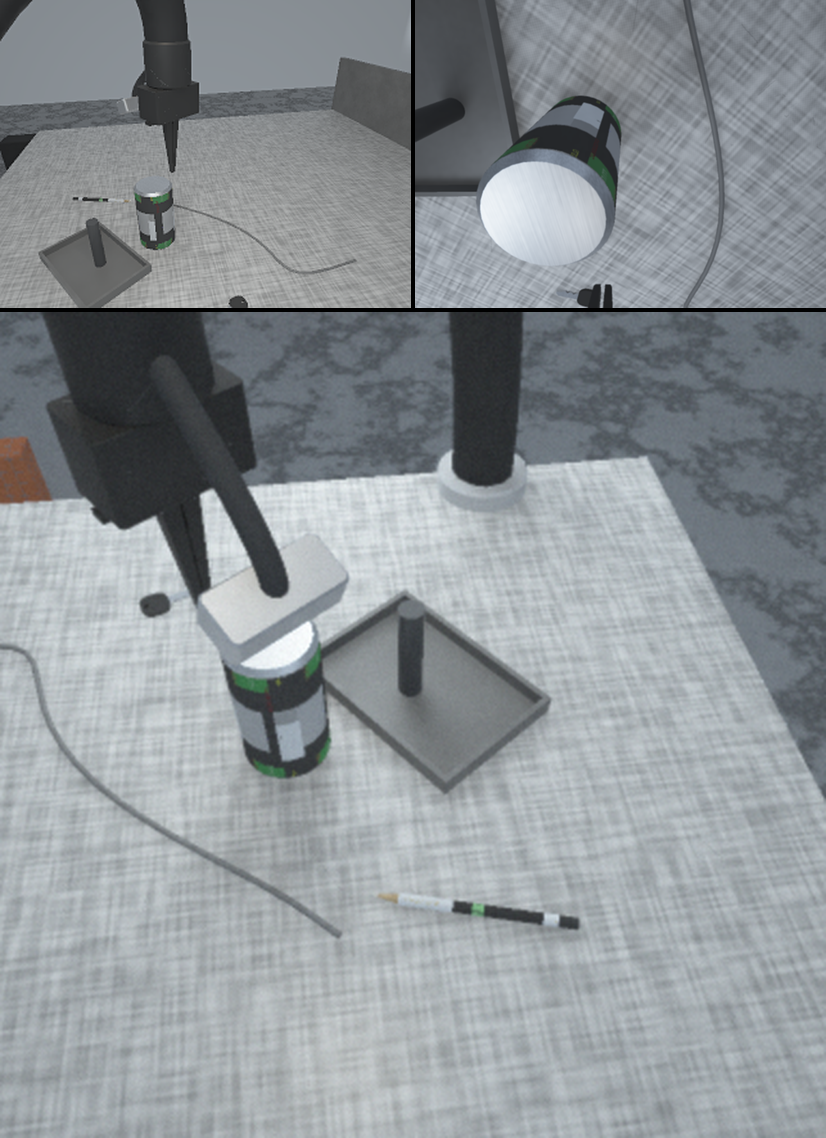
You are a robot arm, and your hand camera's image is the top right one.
> What distance is the cylinder located at x=437, y=117 from the robot's fingertips (inches)? A rough figure will do. Reply in plain English.
Distance is 7 inches.
> How far ahead of the fingertips is the key, measured along the gripper's pointing direction (inches)? A rough figure will do. Reply in plain English.
Something like 5 inches.
> Per the end effector's camera, does it need to go up or down to point at the can located at x=555, y=185? Reply in plain English.
It has to go up to point at the can located at x=555, y=185.
> Which vertical way does the arm shift, in its camera's picture, to aim straight at the tray? Reply in plain English.
In the picture, up.
